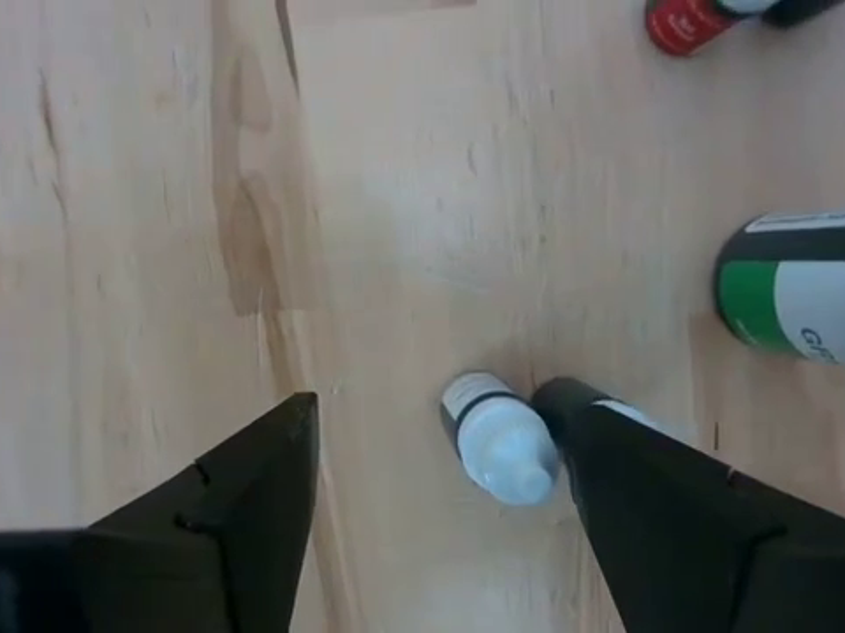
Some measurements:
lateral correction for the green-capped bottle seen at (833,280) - Right
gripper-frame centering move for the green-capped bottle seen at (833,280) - Right by 7.2 centimetres and up by 2.7 centimetres
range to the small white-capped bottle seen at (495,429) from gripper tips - 0.9 centimetres
